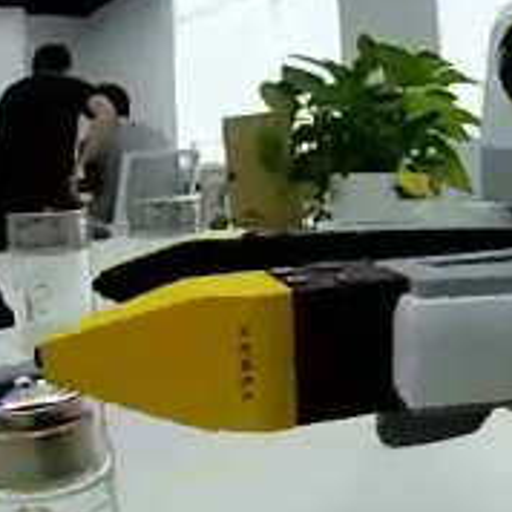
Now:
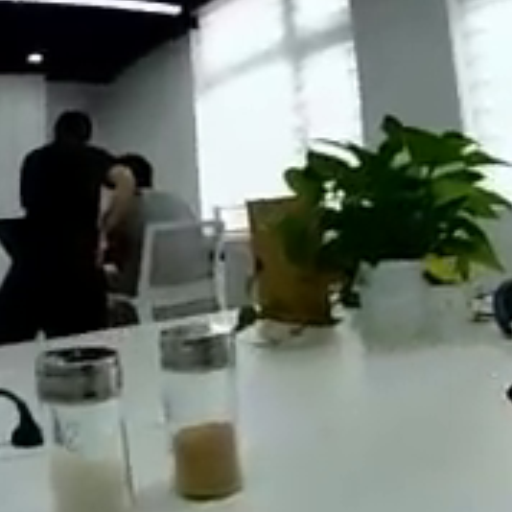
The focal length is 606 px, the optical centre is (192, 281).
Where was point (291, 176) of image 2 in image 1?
[267, 91]
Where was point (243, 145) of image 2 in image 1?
[221, 79]
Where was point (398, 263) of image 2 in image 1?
[370, 175]
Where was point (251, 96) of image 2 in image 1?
[231, 31]
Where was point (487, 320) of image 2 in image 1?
hidden
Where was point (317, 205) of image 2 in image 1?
[292, 120]
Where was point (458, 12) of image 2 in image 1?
out of view
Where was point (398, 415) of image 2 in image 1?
hidden
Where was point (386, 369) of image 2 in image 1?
hidden
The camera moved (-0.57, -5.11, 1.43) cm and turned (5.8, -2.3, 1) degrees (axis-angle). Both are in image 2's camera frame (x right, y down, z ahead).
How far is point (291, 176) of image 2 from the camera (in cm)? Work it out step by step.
In image 1: (267, 91)
Lens distortion: too large to triangulate
Estimated depth ≈ 105.1 cm
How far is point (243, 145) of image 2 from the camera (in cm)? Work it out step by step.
In image 1: (221, 79)
Lens distortion: too large to triangulate
Estimated depth ≈ 402.2 cm
